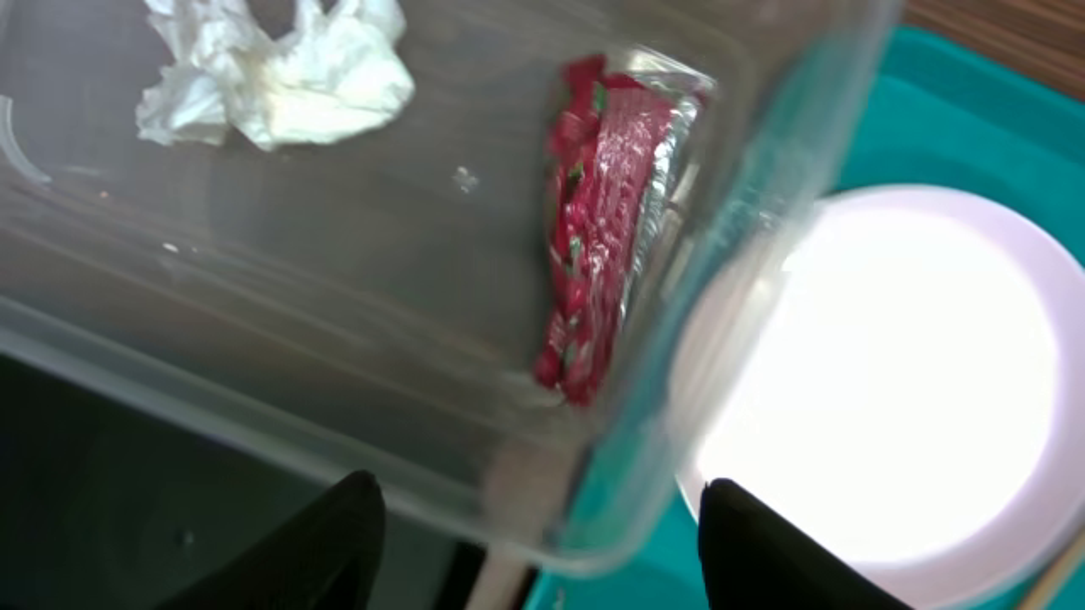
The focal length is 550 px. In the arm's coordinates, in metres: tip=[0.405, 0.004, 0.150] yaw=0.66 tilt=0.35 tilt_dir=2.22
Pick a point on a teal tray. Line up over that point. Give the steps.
Teal tray: at (967, 127)
Going straight down, the gripper lands at: (540, 353)
Gap right in the picture ≈ 0.182 m
Gap up in the picture ≈ 0.097 m
Picture right, in the arm's axes = (cos(yaw), sin(yaw)) = (cos(0.66), sin(0.66)) = (0.790, 0.613)
Picture up, in the arm's axes = (-sin(yaw), cos(yaw)) = (-0.613, 0.790)
Move = gap right * picture right + gap up * picture up = 0.182 * (0.790, 0.613) + 0.097 * (-0.613, 0.790) = (0.084, 0.188) m
New position = tip + move = (0.405, 0.004) + (0.084, 0.188) = (0.489, 0.192) m
Distance to move = sqrt(0.084^2 + 0.188^2) = 0.206 m
Already lined up (within 0.02 m)? 0.206 >= 0.02, so no
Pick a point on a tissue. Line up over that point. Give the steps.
Tissue: at (311, 87)
Going straight down, the gripper lands at: (540, 353)
Gap right in the picture ≈ -0.084 m
Gap up in the picture ≈ 0.101 m
Picture right, in the arm's axes = (cos(yaw), sin(yaw)) = (cos(0.66), sin(0.66)) = (0.790, 0.613)
Picture up, in the arm's axes = (-sin(yaw), cos(yaw)) = (-0.613, 0.790)
Move = gap right * picture right + gap up * picture up = -0.084 * (0.790, 0.613) + 0.101 * (-0.613, 0.790) = (-0.128, 0.028) m
New position = tip + move = (0.405, 0.004) + (-0.128, 0.028) = (0.277, 0.032) m
Distance to move = sqrt((-0.128)^2 + 0.028^2) = 0.131 m
Already lined up (within 0.02 m)? 0.131 >= 0.02, so no
